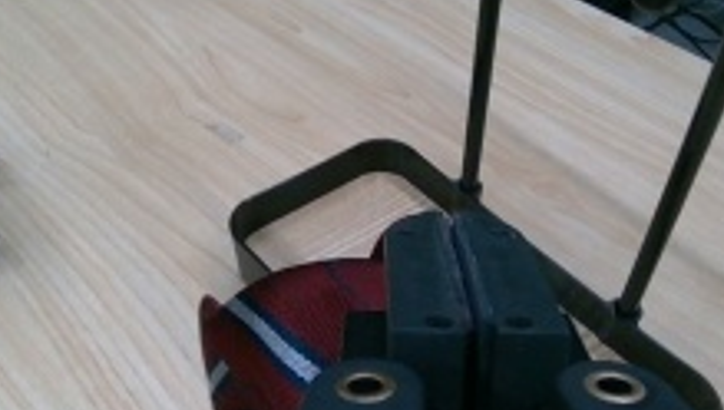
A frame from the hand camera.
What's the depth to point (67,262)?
33.5 centimetres
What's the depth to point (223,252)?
34.0 centimetres
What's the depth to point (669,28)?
168.9 centimetres
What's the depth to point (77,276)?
33.0 centimetres
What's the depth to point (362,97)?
42.9 centimetres
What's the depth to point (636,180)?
37.9 centimetres
